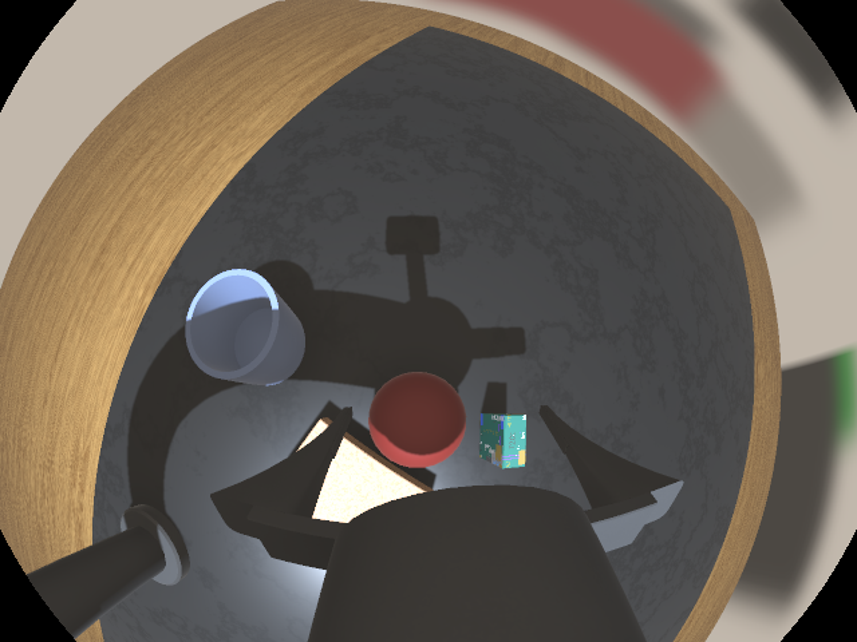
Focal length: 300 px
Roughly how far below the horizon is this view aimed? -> 72 deg
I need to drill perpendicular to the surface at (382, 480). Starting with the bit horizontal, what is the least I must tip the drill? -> 90 deg
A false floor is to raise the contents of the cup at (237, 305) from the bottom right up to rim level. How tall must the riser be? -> 7 cm
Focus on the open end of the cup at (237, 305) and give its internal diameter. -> 7 cm
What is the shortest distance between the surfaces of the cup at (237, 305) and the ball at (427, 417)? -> 7 cm
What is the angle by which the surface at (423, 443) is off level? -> 22 deg
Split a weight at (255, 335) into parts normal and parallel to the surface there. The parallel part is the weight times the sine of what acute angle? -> 0 deg
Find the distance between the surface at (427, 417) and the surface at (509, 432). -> 6 cm
